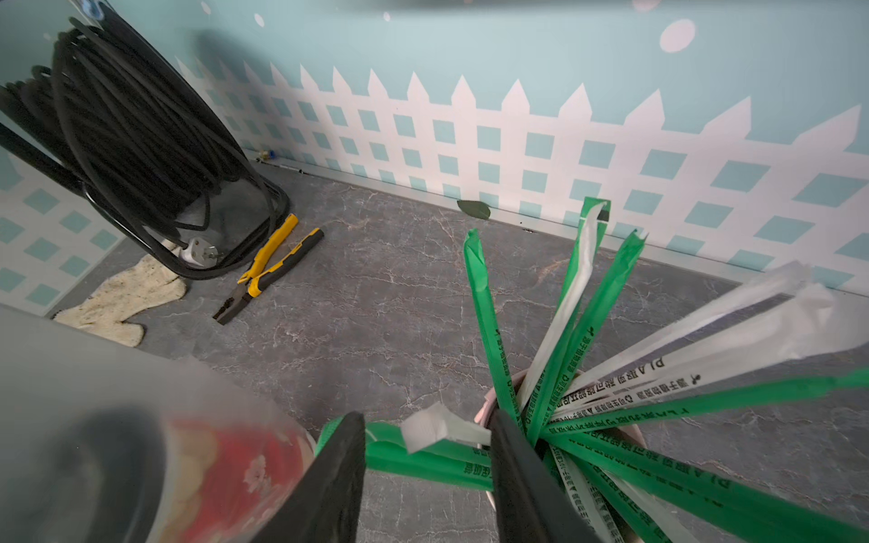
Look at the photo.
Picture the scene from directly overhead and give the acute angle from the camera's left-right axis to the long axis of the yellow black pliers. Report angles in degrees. 40
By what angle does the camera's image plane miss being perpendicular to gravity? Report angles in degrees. 33
